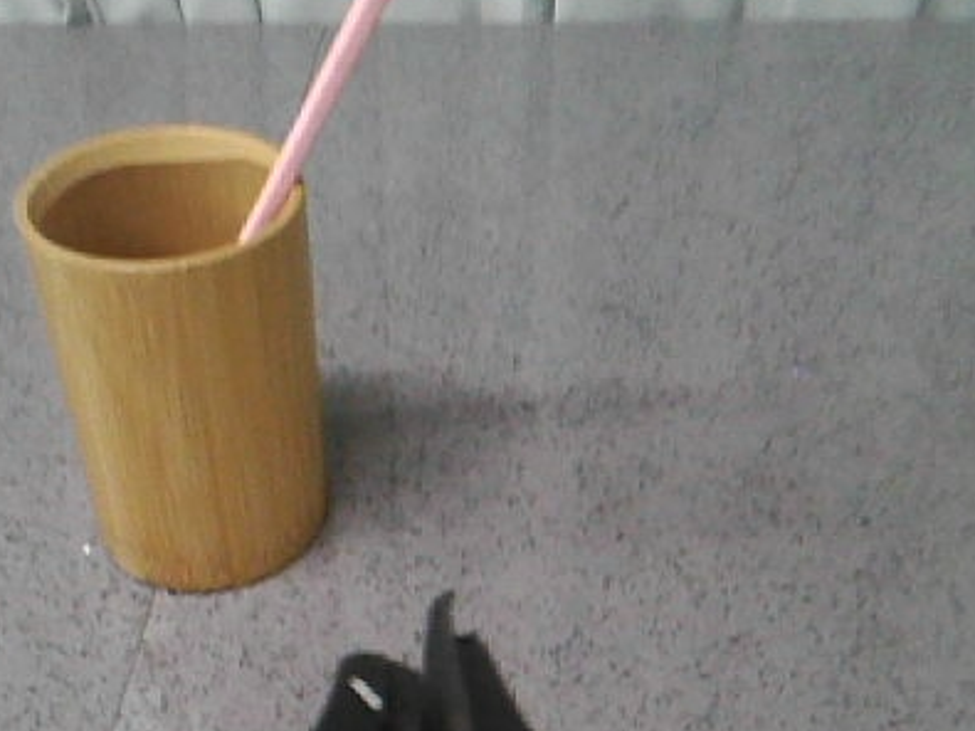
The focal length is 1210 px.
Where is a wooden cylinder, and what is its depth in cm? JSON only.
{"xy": [181, 324], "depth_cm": 32.9}
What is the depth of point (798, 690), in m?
0.37
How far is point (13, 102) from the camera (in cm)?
67.9
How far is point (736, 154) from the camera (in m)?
0.61
